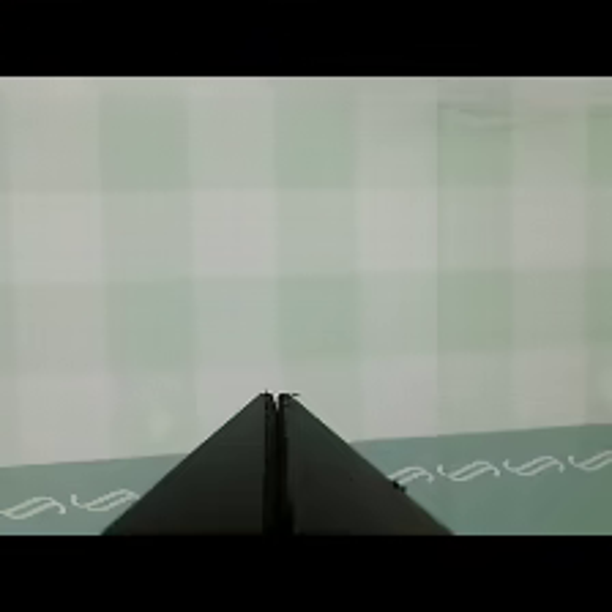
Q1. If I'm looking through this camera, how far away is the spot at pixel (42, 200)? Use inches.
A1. 11.4

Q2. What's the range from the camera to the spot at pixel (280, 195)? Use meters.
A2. 0.305

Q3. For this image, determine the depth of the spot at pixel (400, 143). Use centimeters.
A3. 31.2

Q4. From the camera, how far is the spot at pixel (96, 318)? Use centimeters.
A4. 29.5

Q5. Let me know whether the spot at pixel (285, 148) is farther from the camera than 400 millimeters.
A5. nope

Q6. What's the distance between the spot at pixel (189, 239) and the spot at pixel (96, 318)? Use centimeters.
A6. 5.5

